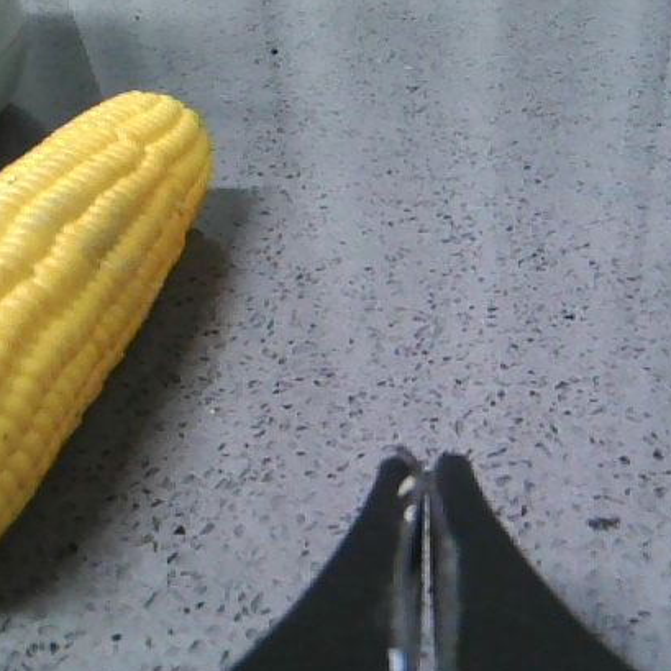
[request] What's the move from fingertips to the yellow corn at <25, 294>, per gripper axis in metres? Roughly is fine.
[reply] About 0.08 meters left, 0.02 meters up and 0.05 meters forward.
